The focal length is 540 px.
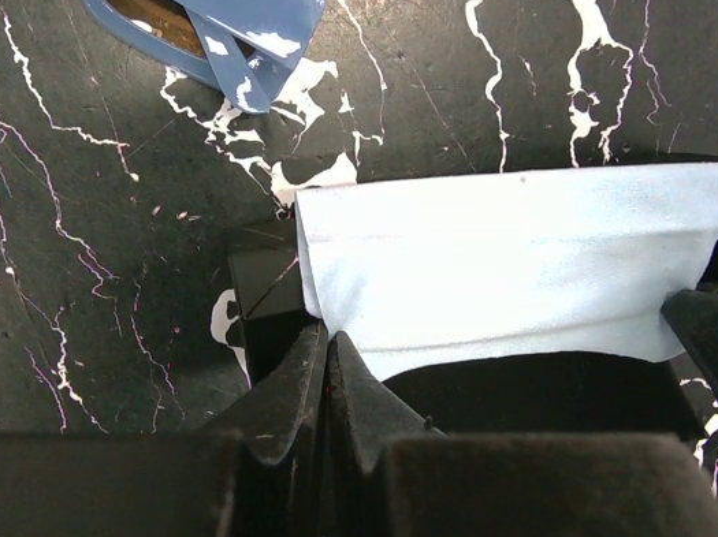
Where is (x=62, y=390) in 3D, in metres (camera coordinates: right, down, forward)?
(-0.098, 0.040, 0.171)

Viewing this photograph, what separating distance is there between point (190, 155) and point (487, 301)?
100 millimetres

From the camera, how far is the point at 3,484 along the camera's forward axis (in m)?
0.030

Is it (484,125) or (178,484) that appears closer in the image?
(178,484)

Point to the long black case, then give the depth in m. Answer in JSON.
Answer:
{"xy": [549, 396], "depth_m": 0.192}

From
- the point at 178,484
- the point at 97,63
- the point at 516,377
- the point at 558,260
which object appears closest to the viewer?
the point at 178,484

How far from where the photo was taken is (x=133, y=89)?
15.0 cm

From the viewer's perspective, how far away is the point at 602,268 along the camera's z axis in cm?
17.0

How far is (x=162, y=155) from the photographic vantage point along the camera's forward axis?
15.7 centimetres

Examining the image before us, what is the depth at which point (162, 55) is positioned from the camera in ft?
0.480

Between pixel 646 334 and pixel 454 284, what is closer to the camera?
pixel 454 284

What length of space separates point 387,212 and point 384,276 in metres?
0.018

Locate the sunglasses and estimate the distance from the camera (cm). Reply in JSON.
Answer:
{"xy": [200, 8], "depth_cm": 12.7}

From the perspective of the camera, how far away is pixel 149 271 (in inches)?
6.55

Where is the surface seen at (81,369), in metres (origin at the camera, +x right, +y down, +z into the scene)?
(-0.091, 0.033, 0.171)

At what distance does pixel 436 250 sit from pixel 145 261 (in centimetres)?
9.0

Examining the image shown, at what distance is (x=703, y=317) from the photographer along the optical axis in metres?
0.167

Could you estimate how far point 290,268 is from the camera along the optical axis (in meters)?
0.147
